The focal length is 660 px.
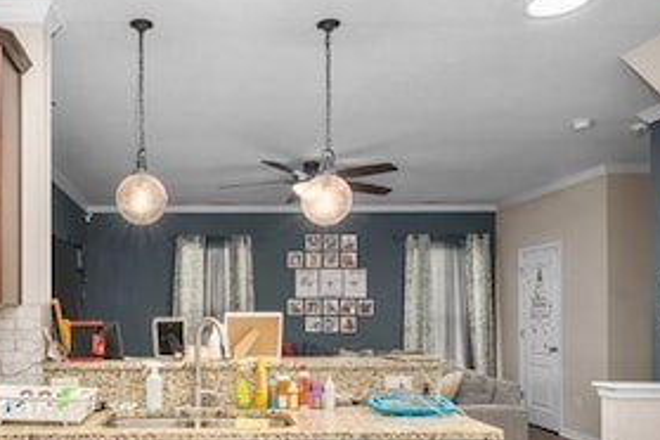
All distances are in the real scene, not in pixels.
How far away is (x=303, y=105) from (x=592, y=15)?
178 centimetres

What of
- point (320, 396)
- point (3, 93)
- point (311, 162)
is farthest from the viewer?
point (311, 162)

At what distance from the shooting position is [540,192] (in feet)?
26.4

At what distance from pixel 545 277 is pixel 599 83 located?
365 centimetres

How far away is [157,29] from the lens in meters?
3.30

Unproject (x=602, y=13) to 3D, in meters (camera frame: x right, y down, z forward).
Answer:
(1.19, -0.92, 3.55)

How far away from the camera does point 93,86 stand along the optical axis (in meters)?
4.02

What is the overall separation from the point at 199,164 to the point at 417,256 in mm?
3506

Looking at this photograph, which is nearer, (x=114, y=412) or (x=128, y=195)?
(x=114, y=412)

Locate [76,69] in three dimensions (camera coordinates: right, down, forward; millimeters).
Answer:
(-1466, -856, 3750)

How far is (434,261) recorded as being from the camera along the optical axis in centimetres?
873

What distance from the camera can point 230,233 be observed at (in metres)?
8.43

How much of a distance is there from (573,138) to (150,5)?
3942mm

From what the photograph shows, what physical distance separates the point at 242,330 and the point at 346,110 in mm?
1966

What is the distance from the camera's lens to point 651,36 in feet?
12.7

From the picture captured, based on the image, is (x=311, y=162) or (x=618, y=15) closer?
(x=618, y=15)

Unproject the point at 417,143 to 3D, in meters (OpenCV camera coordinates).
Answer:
(0.65, -0.59, 5.87)

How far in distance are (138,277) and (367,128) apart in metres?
4.16

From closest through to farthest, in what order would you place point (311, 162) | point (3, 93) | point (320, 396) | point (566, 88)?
1. point (3, 93)
2. point (320, 396)
3. point (566, 88)
4. point (311, 162)

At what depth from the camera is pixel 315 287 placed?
851cm

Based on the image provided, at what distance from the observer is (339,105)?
471 cm

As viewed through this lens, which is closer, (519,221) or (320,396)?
(320,396)

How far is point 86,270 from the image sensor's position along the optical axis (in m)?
7.96
